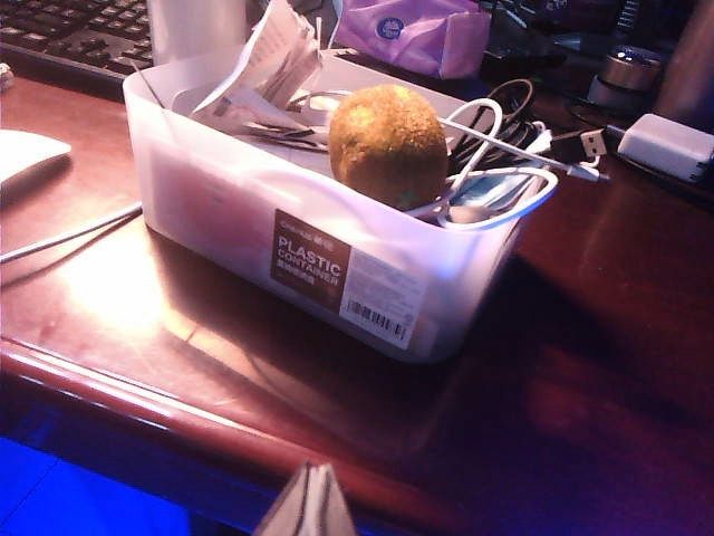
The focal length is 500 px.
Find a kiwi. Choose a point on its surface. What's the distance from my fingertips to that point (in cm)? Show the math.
Where the fingertips would meet: at (316, 472), depth ≈ 9.5 cm
Kiwi: at (389, 146), depth ≈ 23.5 cm
Forward = object depth - fingertip depth = 23.5 - 9.5 = 14.0 cm
Right of the fingertips ≈ 2.0 cm
Down from the fingertips ≈ -9.5 cm
Straight-line distance = √(forward² + right² + down²) = √(14.0² + 2.0² + (-9.5)²) = 17.0 cm
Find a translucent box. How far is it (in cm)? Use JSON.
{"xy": [223, 211], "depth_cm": 27.1}
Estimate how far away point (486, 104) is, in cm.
31.3
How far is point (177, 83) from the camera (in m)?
0.310
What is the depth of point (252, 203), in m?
0.257
